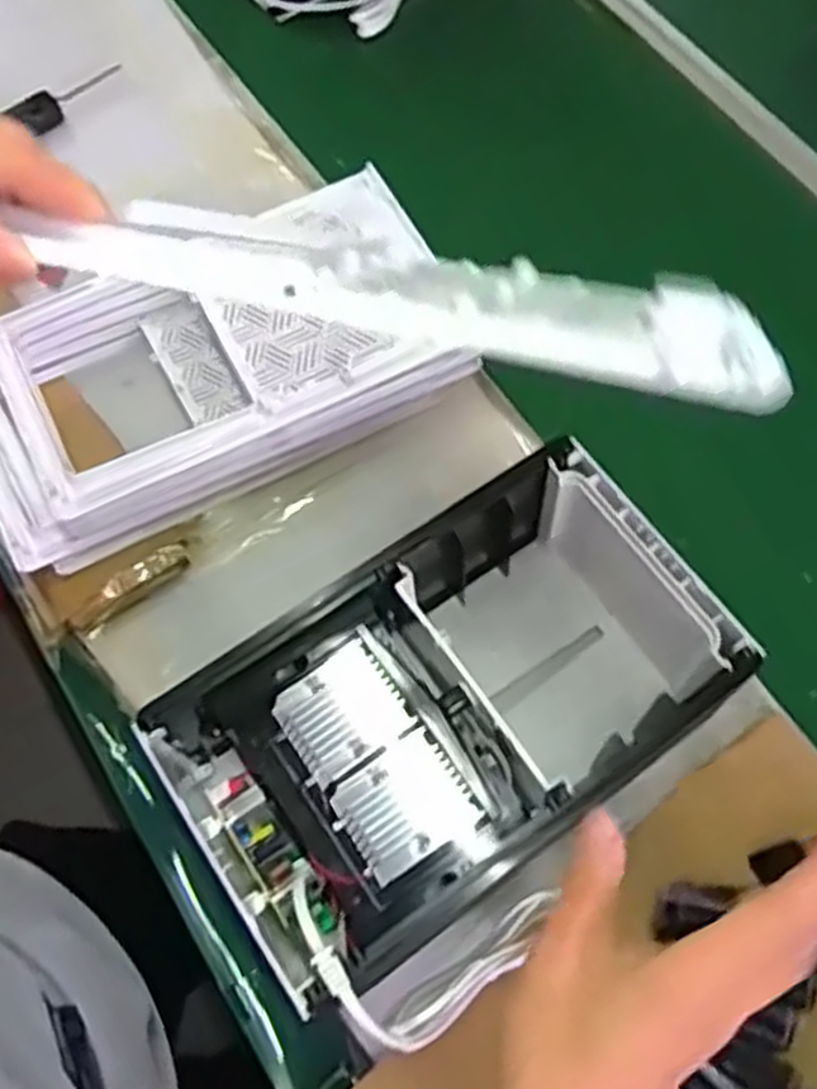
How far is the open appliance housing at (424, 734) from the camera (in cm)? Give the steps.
Edges: (225, 885), (698, 576)
Physical size ≈ 39.0 cm
Apparent size = √((698 − 225)² + (885 − 576)²) = 565 px
Focal length ≈ 930 px
Distance from the camera = focal length × physical size ÷ apparent size = 930 × 39.0 ÷ 565 = 64.2 cm
